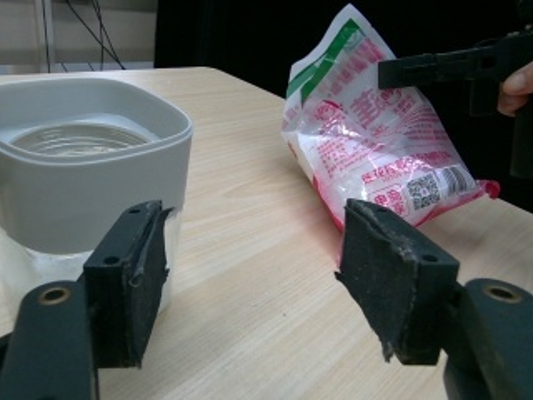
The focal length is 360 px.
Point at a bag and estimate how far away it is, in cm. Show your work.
Position in the image: (375, 140)
Opposite edges: (304, 58), (425, 220)
Span in pixels = sqrt((425 - 304)**2 + (220 - 58)**2) = 202 px
True span ~ 16.5 cm
Distance = focal length * true span / span in pixels = 360 * 16.5 / 202 = 29.4 cm
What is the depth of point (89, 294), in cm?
7.1
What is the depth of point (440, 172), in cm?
26.7
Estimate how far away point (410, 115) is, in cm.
29.2
